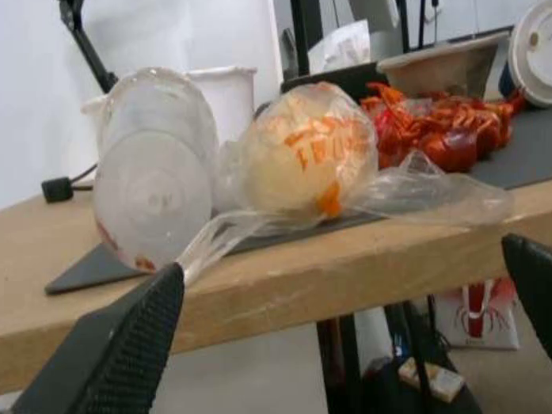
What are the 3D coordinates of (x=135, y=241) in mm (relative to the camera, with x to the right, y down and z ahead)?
(-70, 14, 201)

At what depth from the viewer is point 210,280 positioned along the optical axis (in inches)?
7.34

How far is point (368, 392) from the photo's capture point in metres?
1.181

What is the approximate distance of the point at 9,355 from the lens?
186mm

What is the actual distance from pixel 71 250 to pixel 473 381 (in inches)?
51.54

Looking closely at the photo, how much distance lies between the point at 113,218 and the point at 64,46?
75.2 cm

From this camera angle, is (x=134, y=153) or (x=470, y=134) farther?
(x=470, y=134)

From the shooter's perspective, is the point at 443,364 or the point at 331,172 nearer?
the point at 331,172

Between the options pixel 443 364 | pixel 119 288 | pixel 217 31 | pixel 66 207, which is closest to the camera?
pixel 119 288

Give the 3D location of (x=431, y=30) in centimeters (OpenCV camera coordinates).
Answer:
(100.8, -85.4, 245.3)

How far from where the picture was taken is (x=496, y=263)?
17.3cm

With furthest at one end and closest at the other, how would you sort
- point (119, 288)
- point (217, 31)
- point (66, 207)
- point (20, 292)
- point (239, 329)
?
point (217, 31), point (66, 207), point (20, 292), point (119, 288), point (239, 329)

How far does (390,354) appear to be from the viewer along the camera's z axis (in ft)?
3.807

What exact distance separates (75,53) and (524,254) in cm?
89.4

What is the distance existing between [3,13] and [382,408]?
1166mm

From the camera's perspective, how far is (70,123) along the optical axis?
844 mm

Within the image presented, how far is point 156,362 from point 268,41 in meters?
0.715

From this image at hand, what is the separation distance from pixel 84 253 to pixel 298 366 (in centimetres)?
71.2

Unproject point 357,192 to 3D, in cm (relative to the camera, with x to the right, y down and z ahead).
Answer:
(4.5, -0.5, 20.8)

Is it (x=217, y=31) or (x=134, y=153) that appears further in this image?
(x=217, y=31)

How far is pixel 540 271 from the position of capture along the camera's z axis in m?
0.094

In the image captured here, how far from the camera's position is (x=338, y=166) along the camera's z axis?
19.9 cm

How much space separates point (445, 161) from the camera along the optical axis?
241 millimetres
